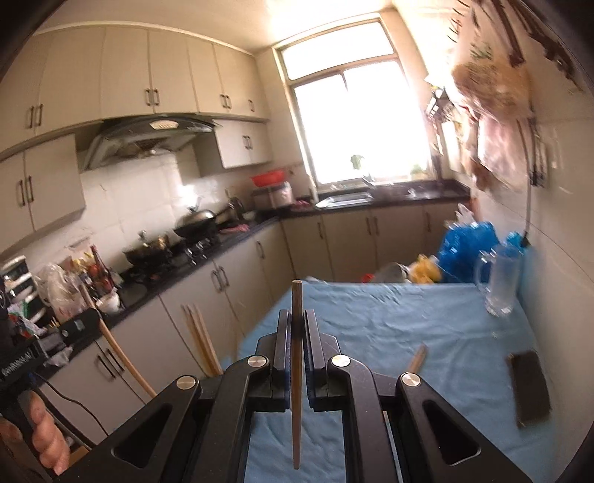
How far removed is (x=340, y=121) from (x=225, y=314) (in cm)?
191.9

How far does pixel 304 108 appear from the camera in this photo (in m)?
1.954

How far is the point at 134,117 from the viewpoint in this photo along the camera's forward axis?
87.6cm

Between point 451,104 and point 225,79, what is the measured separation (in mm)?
1736

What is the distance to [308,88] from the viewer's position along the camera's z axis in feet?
6.012

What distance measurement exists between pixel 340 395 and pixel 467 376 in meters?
0.402

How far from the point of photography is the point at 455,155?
1.157 m

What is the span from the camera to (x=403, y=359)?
375 millimetres

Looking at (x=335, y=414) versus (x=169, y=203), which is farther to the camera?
(x=169, y=203)

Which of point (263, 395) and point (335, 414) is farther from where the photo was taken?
point (335, 414)

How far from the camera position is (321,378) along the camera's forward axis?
2.86 inches

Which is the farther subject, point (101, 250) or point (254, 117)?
point (254, 117)

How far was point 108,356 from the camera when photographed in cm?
64.6

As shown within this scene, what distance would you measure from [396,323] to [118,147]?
5.094 ft

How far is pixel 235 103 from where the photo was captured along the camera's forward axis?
1573 millimetres

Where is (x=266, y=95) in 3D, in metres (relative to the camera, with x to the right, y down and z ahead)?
(-0.273, -1.668, 1.922)

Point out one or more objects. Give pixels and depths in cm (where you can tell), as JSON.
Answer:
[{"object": "clear glass mug", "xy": [499, 286]}, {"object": "kitchen counter", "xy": [208, 261], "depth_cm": 119.9}]

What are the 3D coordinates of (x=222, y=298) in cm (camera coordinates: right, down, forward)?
(-41.1, 24.9, 127.7)
